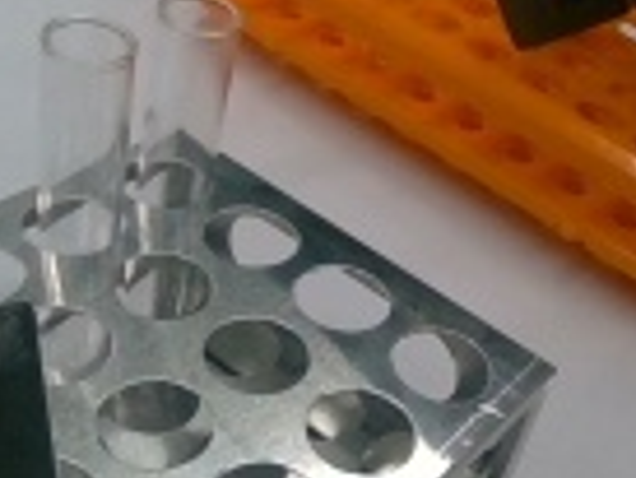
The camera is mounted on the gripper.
closest to lens, point column 16, row 85 or point column 234, row 290	Point column 234, row 290.
closest to lens, point column 447, row 122 or point column 350, row 336	Point column 350, row 336.
point column 406, row 211 distance from lens	14 inches.
